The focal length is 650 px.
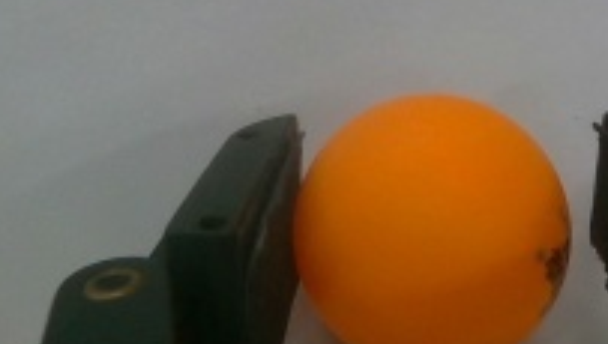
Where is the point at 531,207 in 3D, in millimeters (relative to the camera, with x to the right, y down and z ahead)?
(26, 4, 71)

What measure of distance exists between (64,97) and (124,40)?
0.61 inches

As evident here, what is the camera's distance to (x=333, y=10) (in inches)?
5.23

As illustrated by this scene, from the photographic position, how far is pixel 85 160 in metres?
0.12

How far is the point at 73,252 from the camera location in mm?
116

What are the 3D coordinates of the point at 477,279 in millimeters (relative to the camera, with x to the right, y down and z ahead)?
(22, 13, 80)

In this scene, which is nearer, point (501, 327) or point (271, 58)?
point (501, 327)

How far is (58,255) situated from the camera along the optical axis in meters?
0.12

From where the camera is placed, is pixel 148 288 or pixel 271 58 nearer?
pixel 148 288

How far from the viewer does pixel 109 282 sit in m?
0.07

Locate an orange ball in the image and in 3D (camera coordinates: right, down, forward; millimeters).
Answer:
[432, 231], at (16, 7, 77)

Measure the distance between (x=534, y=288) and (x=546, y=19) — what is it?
0.249 ft

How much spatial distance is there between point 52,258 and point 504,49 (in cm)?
9.3

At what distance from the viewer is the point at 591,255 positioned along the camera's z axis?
115mm

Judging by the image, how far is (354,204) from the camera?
7.4 cm

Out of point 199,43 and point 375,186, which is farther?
point 199,43

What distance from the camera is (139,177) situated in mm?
121
